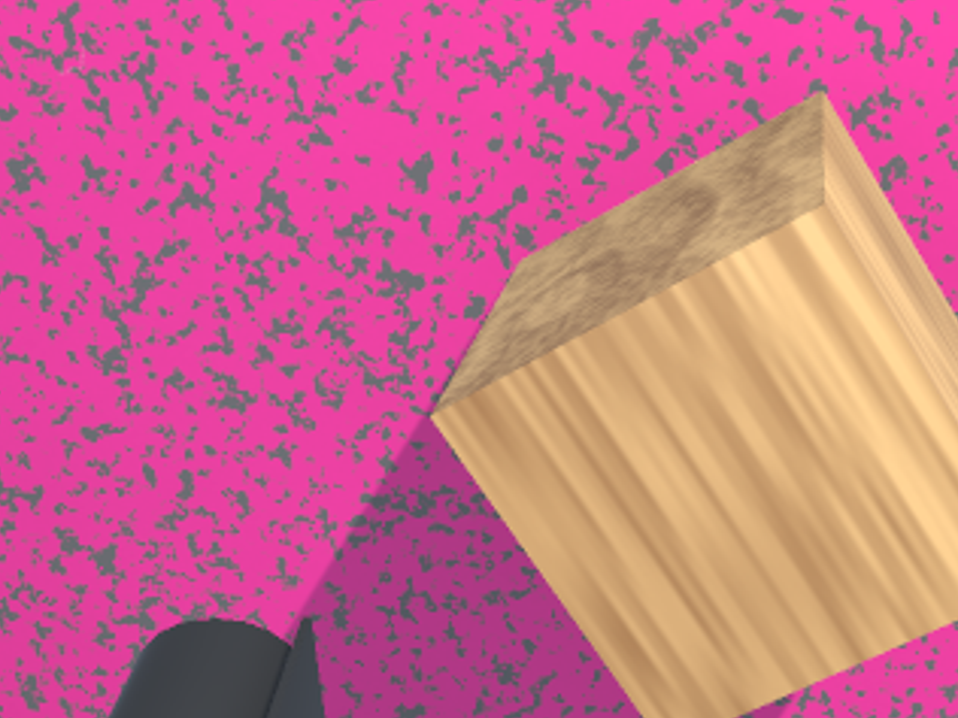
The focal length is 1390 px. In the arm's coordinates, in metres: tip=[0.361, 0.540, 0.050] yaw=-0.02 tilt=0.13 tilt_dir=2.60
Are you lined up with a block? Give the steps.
Block: at (744, 431)
Spot straight below the gripper: (806, 508)
Gap right in the picture: about -0.005 m
Gap up in the picture: about 0.007 m
Picture right, in the arm's axes = (cos(yaw), sin(yaw)) = (cos(-0.02), sin(-0.02)) = (1.000, -0.020)
Picture up, in the arm's axes = (-sin(yaw), cos(yaw)) = (0.020, 1.000)
Move = gap right * picture right + gap up * picture up = -0.005 * (1.000, -0.020) + 0.007 * (0.020, 1.000) = (-0.005, 0.007) m
New position = tip + move = (0.361, 0.540) + (-0.005, 0.007) = (0.356, 0.547) m
Length of the move = sqrt((-0.005)^2 + 0.007^2) = 0.009 m
Lined up (within 0.02 m)? 0.009 < 0.02, so yes
